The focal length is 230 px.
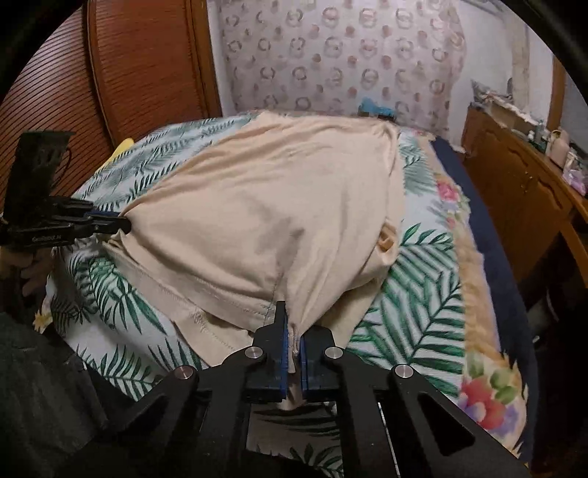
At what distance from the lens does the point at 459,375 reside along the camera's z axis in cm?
10.2

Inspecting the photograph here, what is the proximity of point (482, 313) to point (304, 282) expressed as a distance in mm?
495

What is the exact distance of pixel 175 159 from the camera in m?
0.326

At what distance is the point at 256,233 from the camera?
0.163 m

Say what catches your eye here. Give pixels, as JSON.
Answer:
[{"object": "ribbed wooden panel", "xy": [128, 74]}, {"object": "wooden dresser", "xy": [515, 176]}, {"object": "beige garment", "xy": [257, 205]}]

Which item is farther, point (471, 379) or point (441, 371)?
point (471, 379)

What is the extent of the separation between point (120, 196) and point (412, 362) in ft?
1.333

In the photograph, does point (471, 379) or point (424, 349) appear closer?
point (424, 349)

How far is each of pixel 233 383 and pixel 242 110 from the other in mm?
2426

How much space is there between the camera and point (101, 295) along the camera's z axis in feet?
0.479

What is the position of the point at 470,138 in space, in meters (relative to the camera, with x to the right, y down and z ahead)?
(1.489, -0.951, 1.331)

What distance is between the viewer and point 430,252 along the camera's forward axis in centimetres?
16.9

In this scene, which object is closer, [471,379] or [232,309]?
[232,309]

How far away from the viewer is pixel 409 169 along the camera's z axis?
253 millimetres

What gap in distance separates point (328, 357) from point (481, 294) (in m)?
0.531

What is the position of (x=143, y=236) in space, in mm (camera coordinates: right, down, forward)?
(-135, -13, 175)

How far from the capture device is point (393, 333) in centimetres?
13.1

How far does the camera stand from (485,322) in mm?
353
